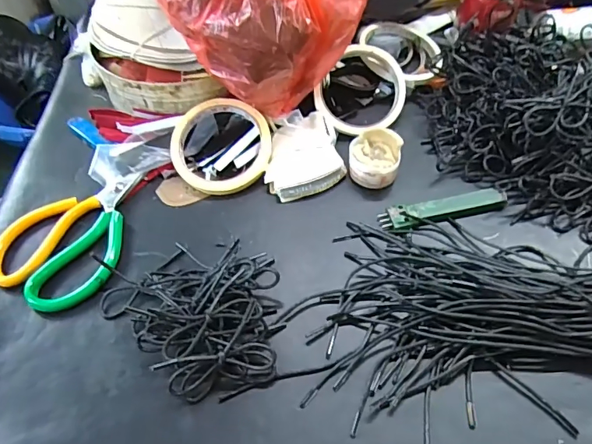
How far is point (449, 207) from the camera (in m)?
0.387
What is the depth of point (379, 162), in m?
0.394
